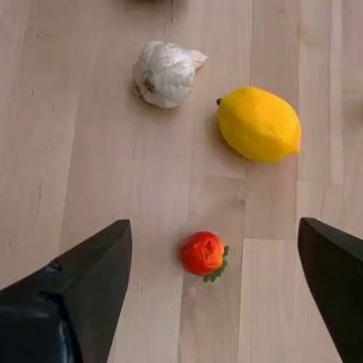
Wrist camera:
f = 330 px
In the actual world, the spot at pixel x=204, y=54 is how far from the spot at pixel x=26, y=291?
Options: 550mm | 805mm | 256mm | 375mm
256mm
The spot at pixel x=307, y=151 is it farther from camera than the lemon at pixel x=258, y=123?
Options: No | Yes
Yes
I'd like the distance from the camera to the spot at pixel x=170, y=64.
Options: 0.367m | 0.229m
0.229m
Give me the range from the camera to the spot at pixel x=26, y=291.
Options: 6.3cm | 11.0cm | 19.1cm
6.3cm
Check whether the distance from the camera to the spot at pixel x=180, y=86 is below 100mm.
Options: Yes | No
No
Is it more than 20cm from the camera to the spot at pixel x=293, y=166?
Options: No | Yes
Yes
